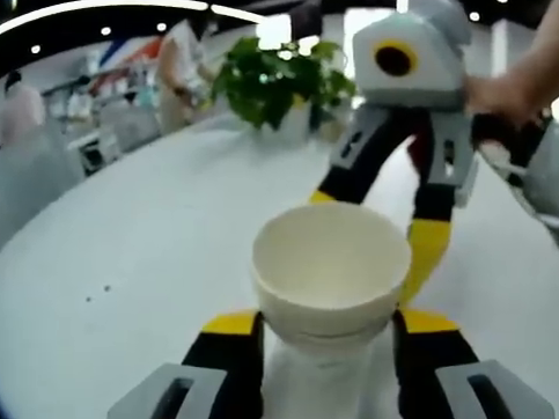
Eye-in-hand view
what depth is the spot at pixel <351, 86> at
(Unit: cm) It's roughly 56.2 centimeters from the lens.
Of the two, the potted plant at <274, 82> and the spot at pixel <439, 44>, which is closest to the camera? It looks like the spot at pixel <439, 44> is nearer.
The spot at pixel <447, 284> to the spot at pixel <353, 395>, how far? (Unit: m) Roughly 0.149 meters.
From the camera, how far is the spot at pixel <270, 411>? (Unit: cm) That's 13.1 centimeters.
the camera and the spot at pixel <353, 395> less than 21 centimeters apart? Yes
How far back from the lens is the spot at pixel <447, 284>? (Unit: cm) Its depth is about 20.0 centimeters.
